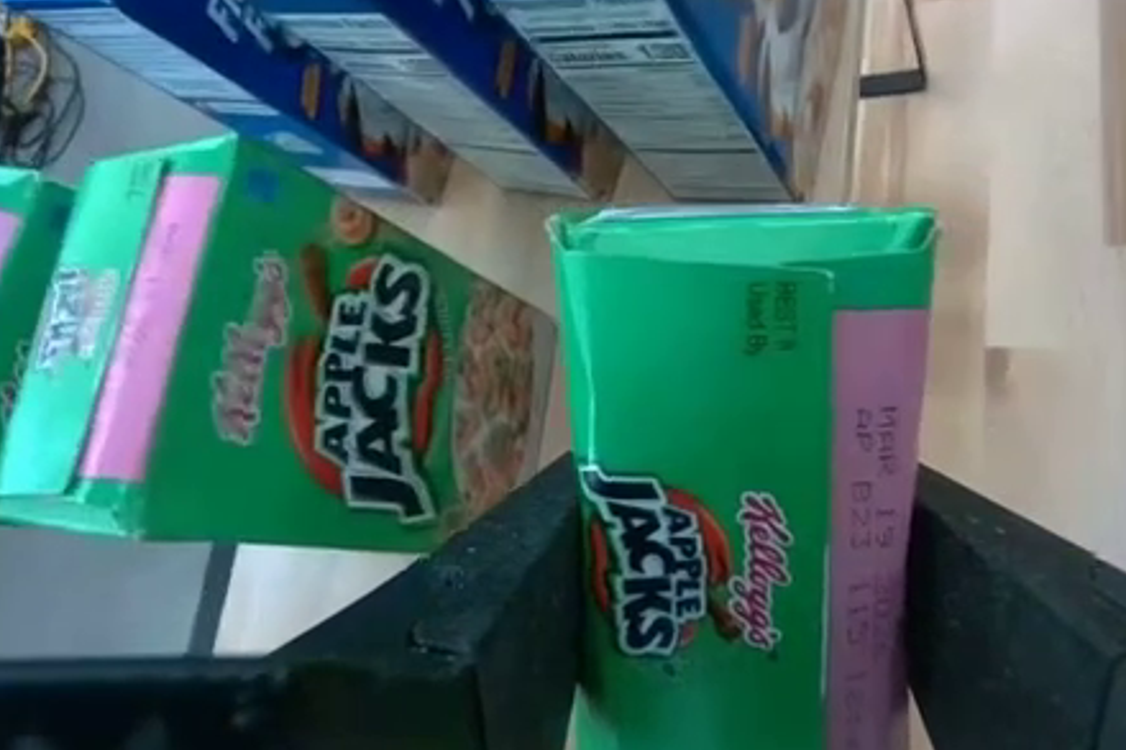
(1) Determine whether the green cereal box seen at x=285, y=385 is wider than 20cm.
Solution: no
(2) What is the longest dimension of the green cereal box seen at x=285, y=385, in centimetres? Answer in a sentence.
Solution: At its longest, the green cereal box seen at x=285, y=385 measures roughly 12.3cm.
